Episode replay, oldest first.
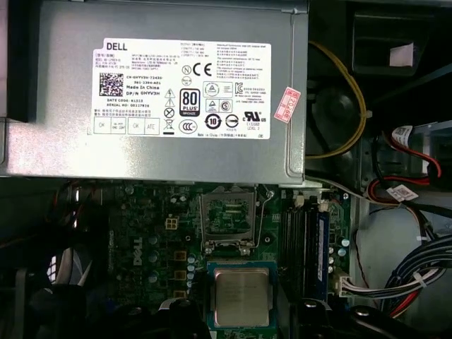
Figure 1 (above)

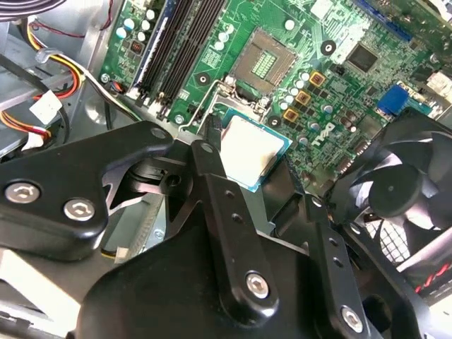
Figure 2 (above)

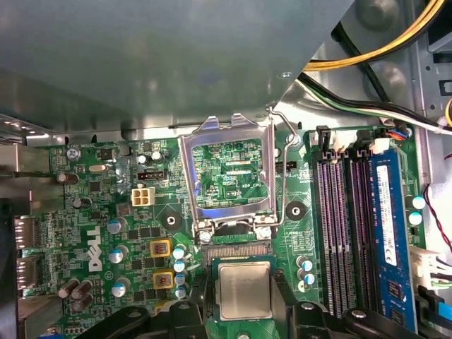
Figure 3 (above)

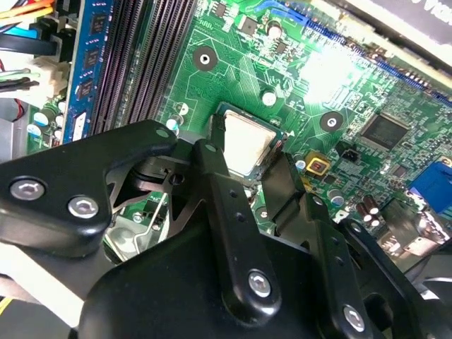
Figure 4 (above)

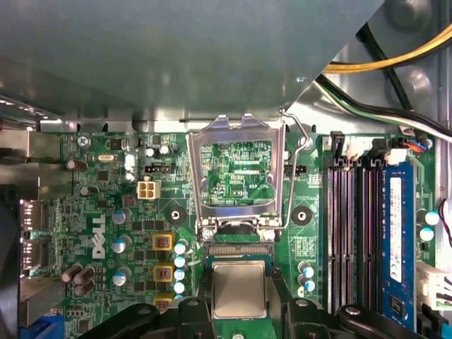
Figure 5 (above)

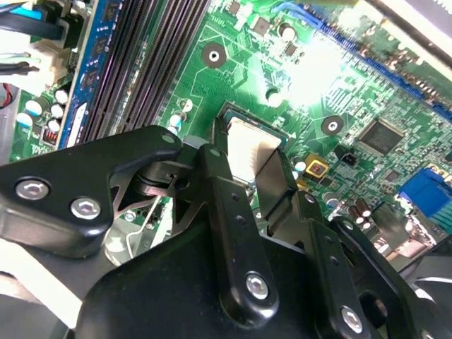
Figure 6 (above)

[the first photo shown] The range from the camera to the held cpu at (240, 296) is 0.15 metres.
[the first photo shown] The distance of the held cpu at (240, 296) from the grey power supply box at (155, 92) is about 0.11 metres.
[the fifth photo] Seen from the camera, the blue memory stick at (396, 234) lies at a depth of 0.15 metres.
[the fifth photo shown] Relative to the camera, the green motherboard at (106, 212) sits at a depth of 0.17 metres.
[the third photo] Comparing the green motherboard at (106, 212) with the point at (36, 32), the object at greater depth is the green motherboard at (106, 212).
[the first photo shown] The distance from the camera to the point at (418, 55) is 0.13 metres.
